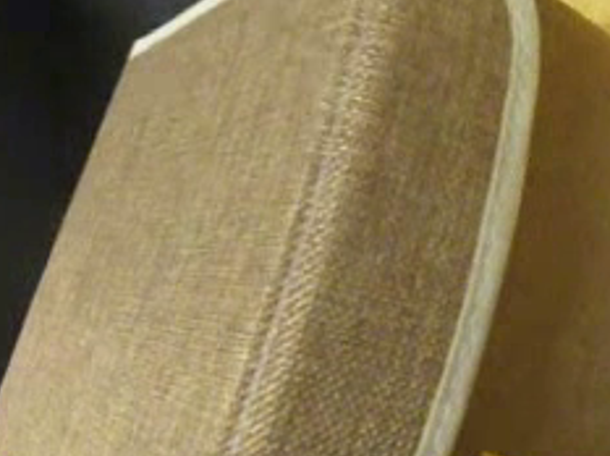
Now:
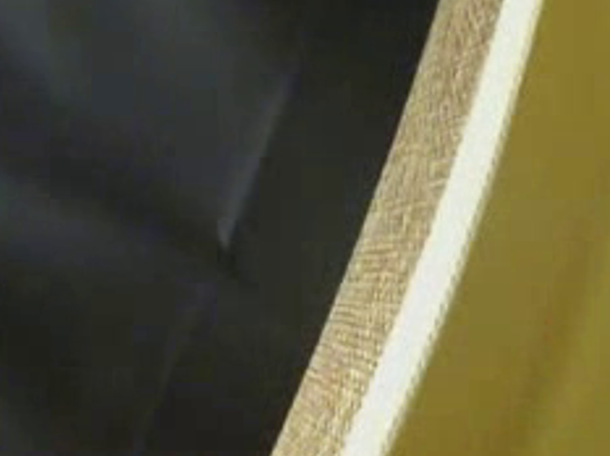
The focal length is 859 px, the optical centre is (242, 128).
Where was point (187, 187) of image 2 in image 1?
out of view
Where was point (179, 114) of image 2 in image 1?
out of view
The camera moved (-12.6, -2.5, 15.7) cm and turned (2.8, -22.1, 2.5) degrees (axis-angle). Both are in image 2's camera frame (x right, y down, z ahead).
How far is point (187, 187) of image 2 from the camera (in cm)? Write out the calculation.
In image 1: out of view, so can't triangulate
Depth by eye: about 80.7 cm
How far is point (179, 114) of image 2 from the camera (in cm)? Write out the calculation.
In image 1: out of view, so can't triangulate
Depth by eye: about 82.4 cm
